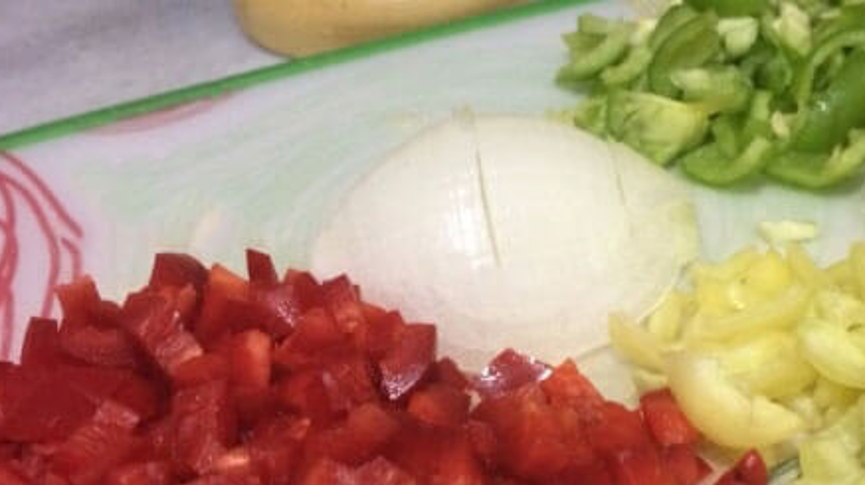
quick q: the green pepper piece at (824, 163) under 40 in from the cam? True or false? True
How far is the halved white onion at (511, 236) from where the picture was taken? 17.8 in
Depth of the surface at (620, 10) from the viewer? 21.5 in
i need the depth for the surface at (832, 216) 19.1 in
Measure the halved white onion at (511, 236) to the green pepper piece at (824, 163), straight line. 3.1 in
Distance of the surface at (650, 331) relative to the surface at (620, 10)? 5.0 in
